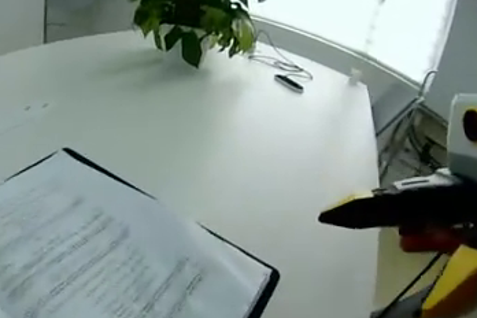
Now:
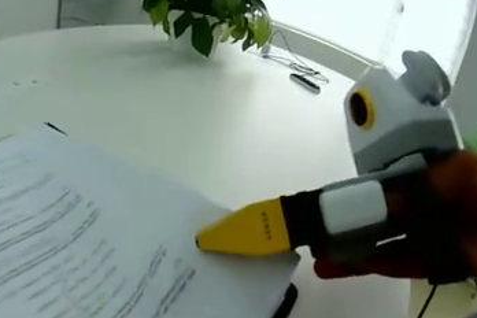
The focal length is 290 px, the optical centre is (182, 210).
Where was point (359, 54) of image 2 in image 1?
[344, 44]
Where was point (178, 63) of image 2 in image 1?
[170, 74]
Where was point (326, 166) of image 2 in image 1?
[306, 169]
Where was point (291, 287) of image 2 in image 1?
[274, 271]
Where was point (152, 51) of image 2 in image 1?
[145, 64]
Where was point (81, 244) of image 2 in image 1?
[119, 251]
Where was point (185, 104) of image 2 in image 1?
[182, 121]
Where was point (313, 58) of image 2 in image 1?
[297, 51]
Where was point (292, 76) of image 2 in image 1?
[276, 77]
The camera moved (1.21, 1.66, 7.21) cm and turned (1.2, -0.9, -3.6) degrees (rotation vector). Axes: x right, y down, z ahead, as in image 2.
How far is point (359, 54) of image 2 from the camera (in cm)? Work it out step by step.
Match in image 1: (344, 44)
Lens distortion: too large to triangulate
Depth by eye ≈ 165.4 cm
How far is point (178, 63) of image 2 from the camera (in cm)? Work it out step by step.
Match in image 1: (170, 74)
Lens distortion: too large to triangulate
Depth by eye ≈ 62.3 cm
